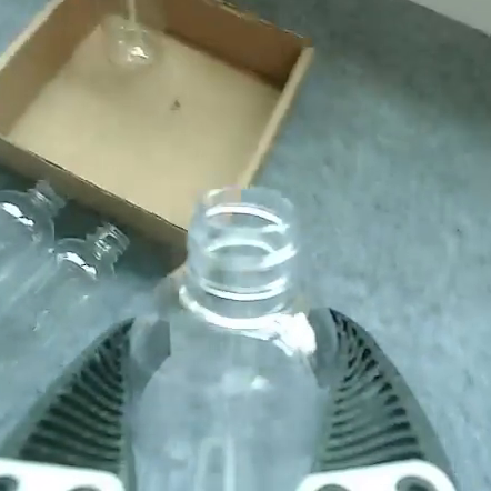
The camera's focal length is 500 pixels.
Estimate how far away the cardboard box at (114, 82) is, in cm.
28.9
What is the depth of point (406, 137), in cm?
36.0
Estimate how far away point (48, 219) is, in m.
0.285
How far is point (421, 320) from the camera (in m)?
0.301
